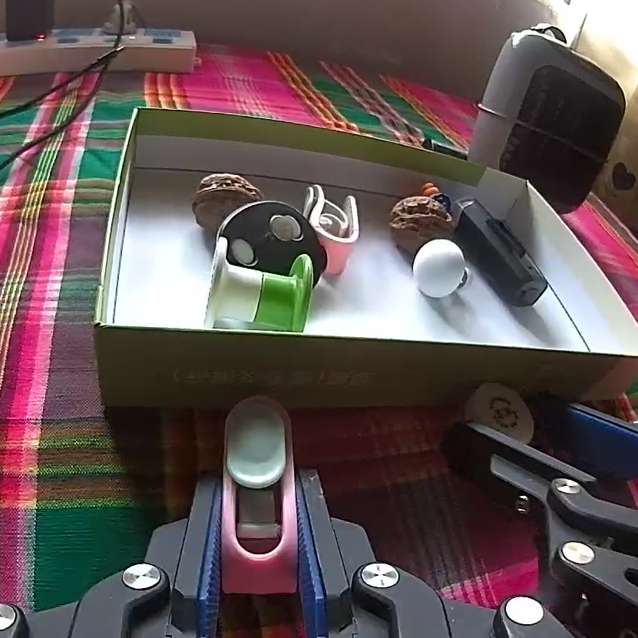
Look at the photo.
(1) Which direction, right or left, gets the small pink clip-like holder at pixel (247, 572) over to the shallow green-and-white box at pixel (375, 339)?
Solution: right
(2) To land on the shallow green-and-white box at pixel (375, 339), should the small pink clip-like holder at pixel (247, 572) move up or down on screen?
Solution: up
